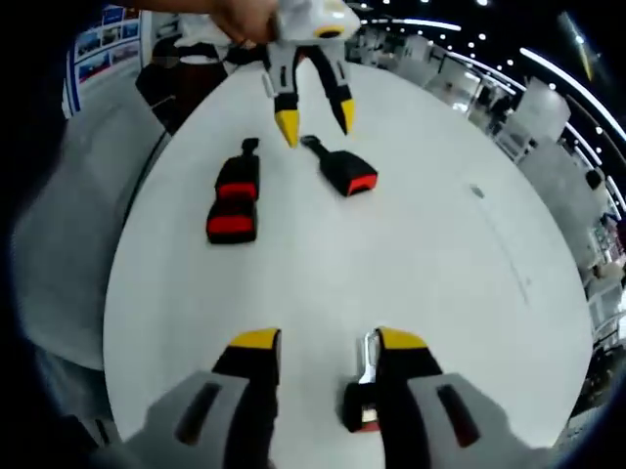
Of the point at <391, 194> and the point at <443, 356>, the camera is closer to the point at <443, 356>.
The point at <380, 194> sits deeper in the scene than the point at <211, 322>, by 0.112 m.
Of the point at <203, 330> and the point at <341, 411>, the one in front from the camera's view is the point at <341, 411>.
In this image, the depth of the point at <330, 331> is roughly 0.163 m.
